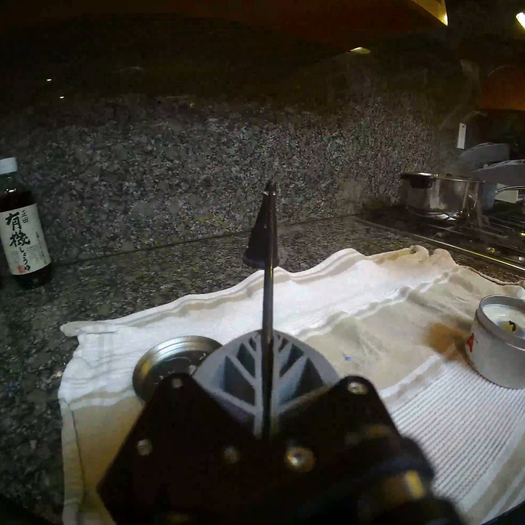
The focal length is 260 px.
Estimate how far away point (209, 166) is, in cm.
52.2
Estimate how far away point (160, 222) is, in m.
0.508
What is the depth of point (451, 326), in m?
0.263
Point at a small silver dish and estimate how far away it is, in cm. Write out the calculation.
Pixel: (180, 354)
Edge pixels: (132, 385), (209, 338)
Apparent size = √((209 − 132)² + (385 − 338)²) = 90 px
Real size ≈ 7.8 cm
Depth = focal length × real size ÷ apparent size = 260 × 7.8 ÷ 90 = 22.5 cm
